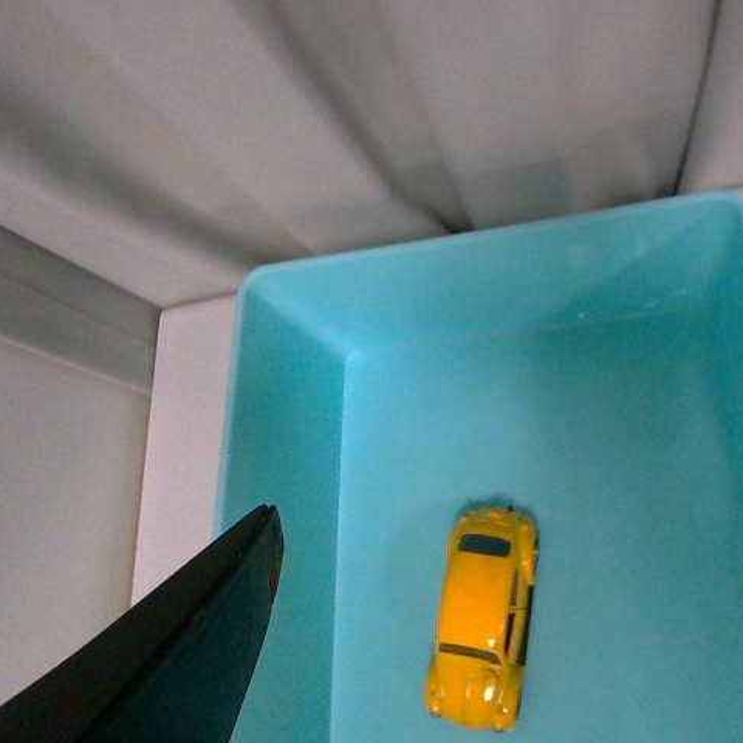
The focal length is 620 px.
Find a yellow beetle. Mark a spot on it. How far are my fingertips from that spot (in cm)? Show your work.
Where the fingertips would meet: pixel (519, 510), depth ≈ 10.2 cm
Yellow beetle: pixel (474, 677), depth ≈ 28.8 cm
Ahead = object depth - fingertip depth = 28.8 - 10.2 = 18.6 cm
Right of the fingertips ≈ -0.5 cm
Down from the fingertips ≈ 11.8 cm
Straight-line distance = √(ahead² + right² + down²) = √(18.6² + (-0.5)² + 11.8²) = 22.0 cm
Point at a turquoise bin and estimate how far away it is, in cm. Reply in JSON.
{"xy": [578, 370], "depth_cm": 35.4}
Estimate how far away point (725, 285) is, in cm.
29.1
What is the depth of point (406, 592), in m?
0.34
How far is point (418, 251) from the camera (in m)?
0.29
